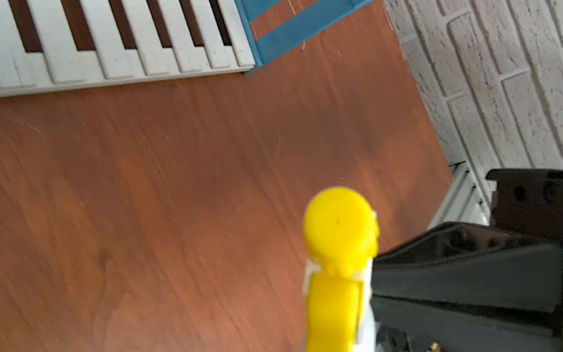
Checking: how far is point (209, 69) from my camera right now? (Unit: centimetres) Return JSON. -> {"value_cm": 36.0}
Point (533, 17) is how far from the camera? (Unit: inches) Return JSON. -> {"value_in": 24.6}
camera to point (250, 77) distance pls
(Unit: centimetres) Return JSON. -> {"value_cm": 41.5}
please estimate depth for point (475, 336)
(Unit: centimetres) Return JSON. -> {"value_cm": 16.3}
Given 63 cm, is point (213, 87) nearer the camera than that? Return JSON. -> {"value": true}
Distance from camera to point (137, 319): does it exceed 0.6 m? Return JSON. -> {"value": false}
